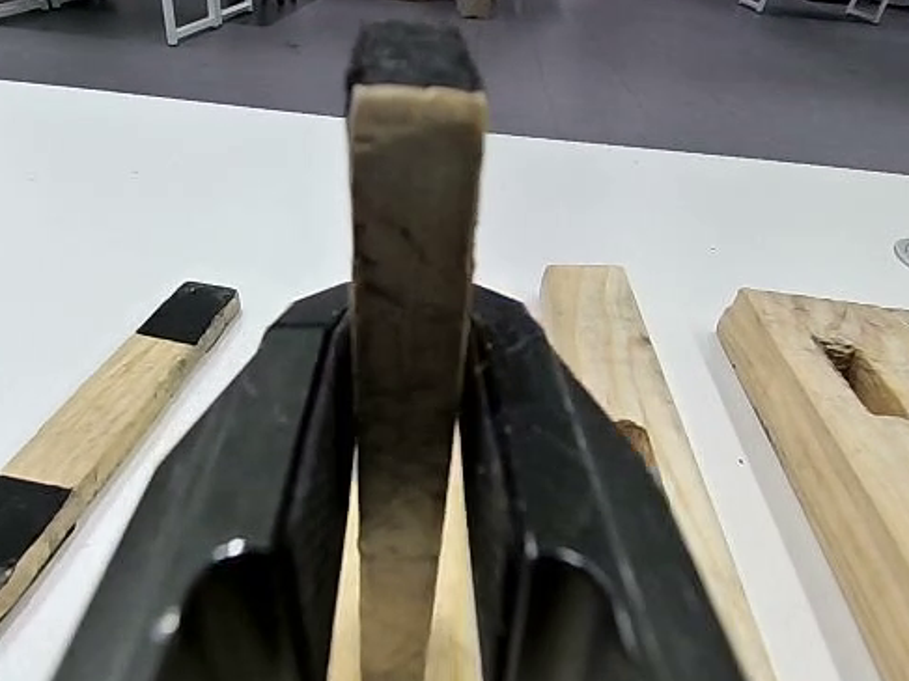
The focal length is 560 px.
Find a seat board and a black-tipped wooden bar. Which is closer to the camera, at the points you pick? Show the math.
Seat board: pixel (889, 448), depth: about 16.9 cm
Black-tipped wooden bar: pixel (417, 208), depth: about 5.9 cm
Depths: 5.9 < 16.9
Answer: black-tipped wooden bar
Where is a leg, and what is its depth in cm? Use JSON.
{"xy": [600, 336], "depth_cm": 21.2}
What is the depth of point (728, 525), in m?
0.174
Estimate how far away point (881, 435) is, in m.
0.173
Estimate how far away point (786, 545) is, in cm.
16.9
